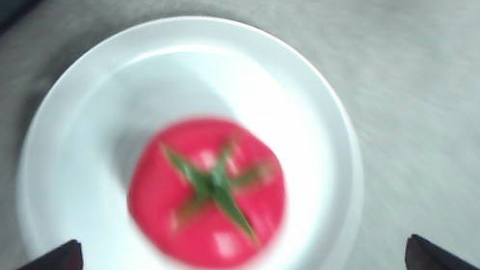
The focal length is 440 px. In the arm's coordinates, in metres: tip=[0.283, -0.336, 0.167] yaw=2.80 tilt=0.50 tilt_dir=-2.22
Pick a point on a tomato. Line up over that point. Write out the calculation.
Tomato: pixel (207, 196)
Going straight down, the gripper lands at: (218, 227)
Error right in the image ≈ -0.006 m
Error up in the image ≈ 0.016 m
Image right, in the arm's axes = (cos(yaw), sin(yaw)) = (cos(2.80), sin(2.80)) = (-0.942, 0.335)
Image up, in the arm's axes = (-sin(yaw), cos(yaw)) = (-0.335, -0.942)
Move = error right × image right + error up × image up = -0.006 × (-0.942, 0.335) + 0.016 × (-0.335, -0.942) = (0.000, -0.017) m
Target = tip + move = (0.283, -0.336) + (0.000, -0.017) = (0.283, -0.353) m
Length of the move = √(0.000² + (-0.017)²) = 0.017 m
Lined up to begin with (within 0.02 m)? 0.017 < 0.02, so yes
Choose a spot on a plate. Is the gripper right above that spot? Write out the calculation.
Plate: pixel (167, 70)
Going straight down, the gripper lands at: (218, 227)
Error right in the image ≈ -0.026 m
Error up in the image ≈ 0.087 m
Image right, in the arm's axes = (cos(yaw), sin(yaw)) = (cos(2.80), sin(2.80)) = (-0.942, 0.335)
Image up, in the arm's axes = (-sin(yaw), cos(yaw)) = (-0.335, -0.942)
Move = error right × image right + error up × image up = -0.026 × (-0.942, 0.335) + 0.087 × (-0.335, -0.942) = (-0.005, -0.091) m
Target = tip + move = (0.283, -0.336) + (-0.005, -0.091) = (0.278, -0.427) m
Length of the move = √((-0.005)² + (-0.091)²) = 0.091 m
Lined up (within 0.02 m)? 0.091 ≥ 0.02, so no
